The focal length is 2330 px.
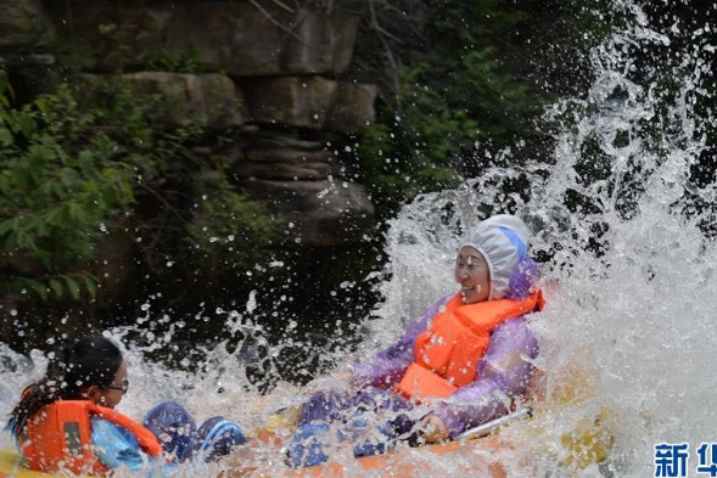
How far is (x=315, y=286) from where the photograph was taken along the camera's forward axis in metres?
14.2

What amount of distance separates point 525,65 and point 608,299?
8022mm

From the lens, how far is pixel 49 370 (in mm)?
6800

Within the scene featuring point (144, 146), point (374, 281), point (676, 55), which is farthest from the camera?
point (676, 55)

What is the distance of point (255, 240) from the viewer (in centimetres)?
1300

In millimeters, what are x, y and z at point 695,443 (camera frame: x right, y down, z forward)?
(1255, 761, 8679)

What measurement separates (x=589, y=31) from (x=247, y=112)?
165 inches

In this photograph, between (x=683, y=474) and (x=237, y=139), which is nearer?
(x=683, y=474)

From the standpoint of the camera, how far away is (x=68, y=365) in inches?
268

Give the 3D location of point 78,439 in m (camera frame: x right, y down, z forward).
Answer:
(-0.80, 0.58, 6.72)

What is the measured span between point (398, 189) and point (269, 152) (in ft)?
4.12

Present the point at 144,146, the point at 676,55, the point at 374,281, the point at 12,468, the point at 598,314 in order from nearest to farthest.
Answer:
the point at 12,468 → the point at 598,314 → the point at 144,146 → the point at 374,281 → the point at 676,55

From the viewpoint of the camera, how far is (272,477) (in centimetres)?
718

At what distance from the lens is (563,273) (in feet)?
29.0

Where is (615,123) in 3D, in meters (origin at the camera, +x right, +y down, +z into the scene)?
(1.23, -0.55, 11.15)

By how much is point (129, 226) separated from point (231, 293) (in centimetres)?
107

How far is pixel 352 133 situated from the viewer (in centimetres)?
1420

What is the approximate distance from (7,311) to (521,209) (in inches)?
102

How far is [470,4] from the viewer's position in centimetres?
1612

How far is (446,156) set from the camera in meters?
14.8

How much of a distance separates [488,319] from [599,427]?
544mm

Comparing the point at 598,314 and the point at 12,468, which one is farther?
the point at 598,314

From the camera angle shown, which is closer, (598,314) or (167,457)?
(167,457)
